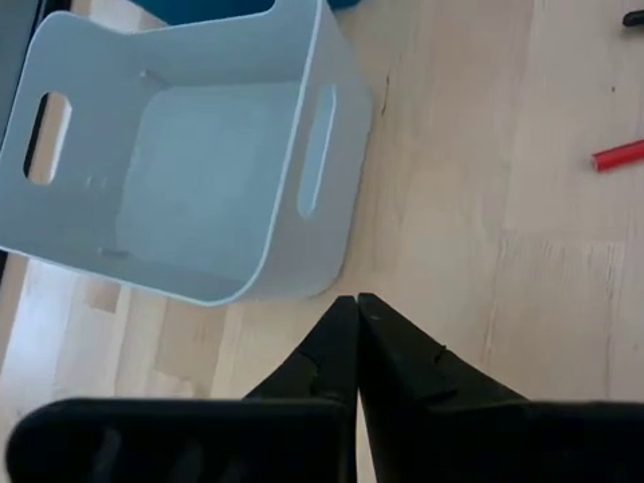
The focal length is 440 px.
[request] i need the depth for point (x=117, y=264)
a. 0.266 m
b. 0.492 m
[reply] a.
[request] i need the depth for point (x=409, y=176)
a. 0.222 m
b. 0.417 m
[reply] a.
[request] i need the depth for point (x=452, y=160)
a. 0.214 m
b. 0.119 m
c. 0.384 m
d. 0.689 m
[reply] a.
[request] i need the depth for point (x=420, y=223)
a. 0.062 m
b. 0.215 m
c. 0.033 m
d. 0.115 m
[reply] b.
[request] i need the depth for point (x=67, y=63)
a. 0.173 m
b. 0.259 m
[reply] b.
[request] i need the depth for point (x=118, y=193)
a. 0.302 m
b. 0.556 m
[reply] a.
